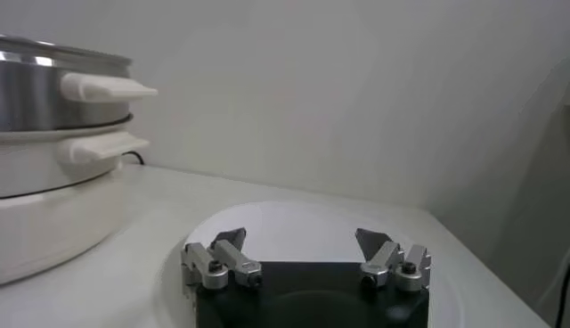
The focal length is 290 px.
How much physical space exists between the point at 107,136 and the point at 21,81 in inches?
3.31

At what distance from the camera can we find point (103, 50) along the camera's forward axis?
1.969 feet

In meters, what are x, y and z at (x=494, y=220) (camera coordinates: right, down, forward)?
(0.460, 0.123, 0.644)

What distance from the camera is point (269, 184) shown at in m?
0.648

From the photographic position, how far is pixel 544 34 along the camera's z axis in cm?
53.6

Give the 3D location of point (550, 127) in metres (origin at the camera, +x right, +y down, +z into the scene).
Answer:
(0.529, -0.077, 0.582)

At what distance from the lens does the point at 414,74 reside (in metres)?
0.569

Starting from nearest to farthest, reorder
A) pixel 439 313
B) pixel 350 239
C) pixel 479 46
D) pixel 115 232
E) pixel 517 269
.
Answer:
pixel 439 313
pixel 115 232
pixel 350 239
pixel 479 46
pixel 517 269

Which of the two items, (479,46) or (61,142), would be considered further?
(479,46)

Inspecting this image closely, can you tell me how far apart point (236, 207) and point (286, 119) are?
0.791 feet

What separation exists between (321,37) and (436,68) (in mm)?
231

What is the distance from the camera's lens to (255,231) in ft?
1.377

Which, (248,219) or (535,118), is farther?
(535,118)

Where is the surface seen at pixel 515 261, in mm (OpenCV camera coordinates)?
(522, 221, 665)

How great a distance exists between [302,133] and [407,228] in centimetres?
27.7

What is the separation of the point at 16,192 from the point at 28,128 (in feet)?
0.192

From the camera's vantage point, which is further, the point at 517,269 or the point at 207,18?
the point at 517,269

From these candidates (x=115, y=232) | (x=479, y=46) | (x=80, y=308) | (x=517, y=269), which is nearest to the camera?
(x=80, y=308)

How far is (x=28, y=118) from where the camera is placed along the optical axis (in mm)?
240

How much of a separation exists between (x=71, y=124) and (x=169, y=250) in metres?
0.181

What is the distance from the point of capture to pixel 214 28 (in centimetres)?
57.2

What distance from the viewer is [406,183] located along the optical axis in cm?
63.5

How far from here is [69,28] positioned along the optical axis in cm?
59.6
